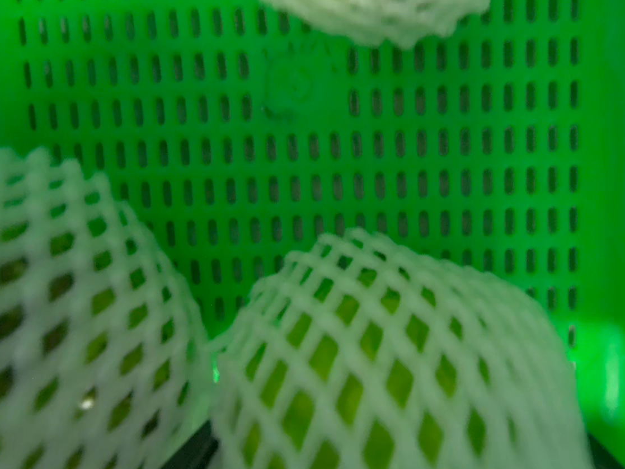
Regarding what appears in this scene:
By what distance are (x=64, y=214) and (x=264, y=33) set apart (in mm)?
70

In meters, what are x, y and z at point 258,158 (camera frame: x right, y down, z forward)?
(-0.015, -0.022, 0.117)

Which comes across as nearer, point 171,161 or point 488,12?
point 488,12

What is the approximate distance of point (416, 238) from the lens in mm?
111

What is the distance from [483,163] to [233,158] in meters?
0.08

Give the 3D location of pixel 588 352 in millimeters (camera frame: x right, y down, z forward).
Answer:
(88, 35, 107)

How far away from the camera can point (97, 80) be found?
12.7 cm

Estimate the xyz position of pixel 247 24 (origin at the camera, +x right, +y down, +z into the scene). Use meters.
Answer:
(-0.018, -0.057, 0.112)

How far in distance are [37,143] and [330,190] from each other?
0.09 m

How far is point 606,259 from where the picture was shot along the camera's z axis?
0.10 metres

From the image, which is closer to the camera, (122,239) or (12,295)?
(12,295)

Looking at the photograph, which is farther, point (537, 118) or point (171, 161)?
point (171, 161)

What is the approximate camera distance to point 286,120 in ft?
0.37

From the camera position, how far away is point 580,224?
0.334 feet

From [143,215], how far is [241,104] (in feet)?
0.14

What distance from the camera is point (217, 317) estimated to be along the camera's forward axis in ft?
0.42

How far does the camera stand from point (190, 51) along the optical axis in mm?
116

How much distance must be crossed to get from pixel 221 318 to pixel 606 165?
127 millimetres

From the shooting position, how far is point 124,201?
127 mm

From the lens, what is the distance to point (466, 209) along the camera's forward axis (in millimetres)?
108
